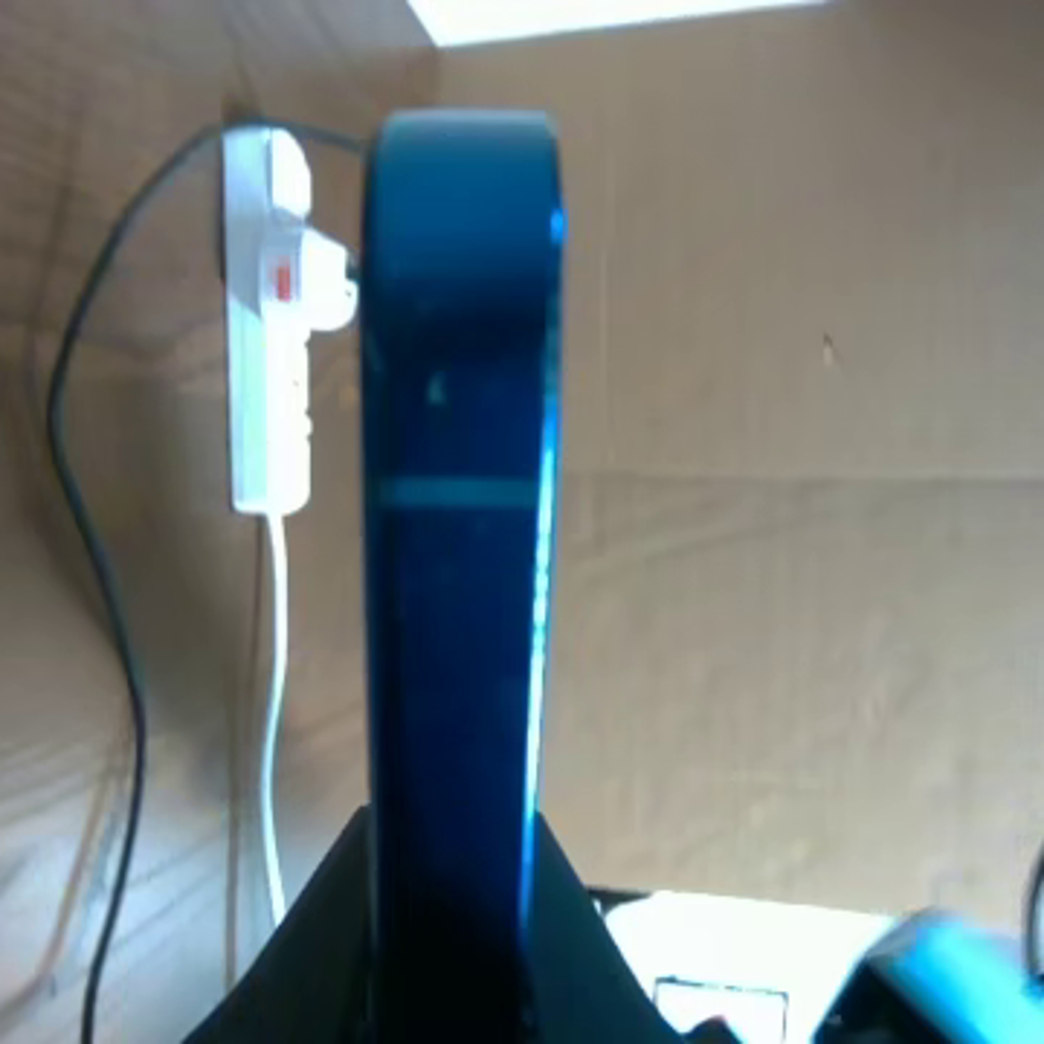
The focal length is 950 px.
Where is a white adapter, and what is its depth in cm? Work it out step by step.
Location: (288, 262)
Opposite edges: (285, 130), (297, 507)
Apparent size = sqrt((297 - 285)^2 + (507 - 130)^2) = 377 px
True size: about 20.4 cm
Distance = focal length * true size / apparent size = 950 * 20.4 / 377 = 51.4 cm
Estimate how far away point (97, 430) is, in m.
0.40
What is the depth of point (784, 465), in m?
0.85
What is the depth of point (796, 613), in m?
0.86
